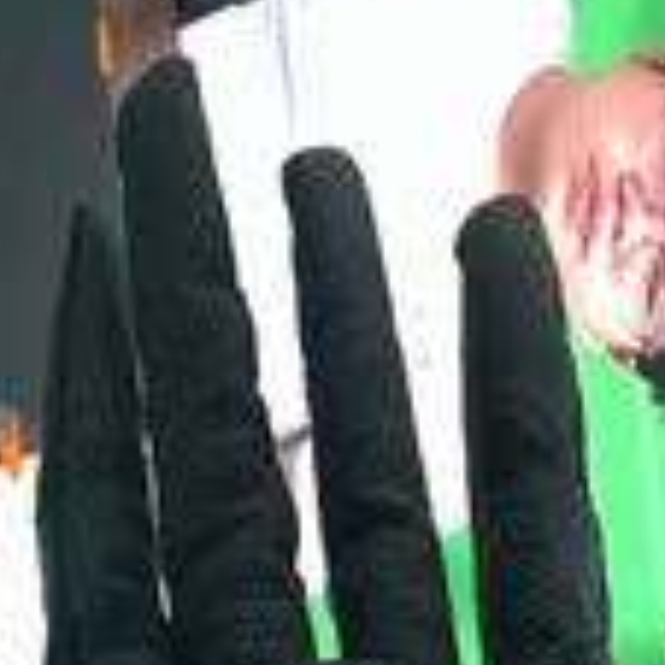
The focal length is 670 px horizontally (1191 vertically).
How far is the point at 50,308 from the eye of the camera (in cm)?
30.8

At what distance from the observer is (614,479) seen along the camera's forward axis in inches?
53.99

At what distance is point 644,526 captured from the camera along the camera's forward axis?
1356 millimetres

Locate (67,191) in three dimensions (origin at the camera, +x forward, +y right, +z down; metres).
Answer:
(0.336, -0.133, -0.040)

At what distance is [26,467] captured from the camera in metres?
0.279

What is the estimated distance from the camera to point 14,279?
28.6cm

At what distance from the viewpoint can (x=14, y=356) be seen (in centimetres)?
28.0

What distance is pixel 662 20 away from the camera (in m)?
1.332

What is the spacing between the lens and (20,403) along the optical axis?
11.06 inches

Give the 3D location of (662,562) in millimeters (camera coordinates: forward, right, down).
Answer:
(1345, 676, 265)

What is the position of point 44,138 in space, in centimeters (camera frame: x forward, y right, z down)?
(31.9, -13.8, -5.2)

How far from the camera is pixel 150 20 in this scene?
468 millimetres
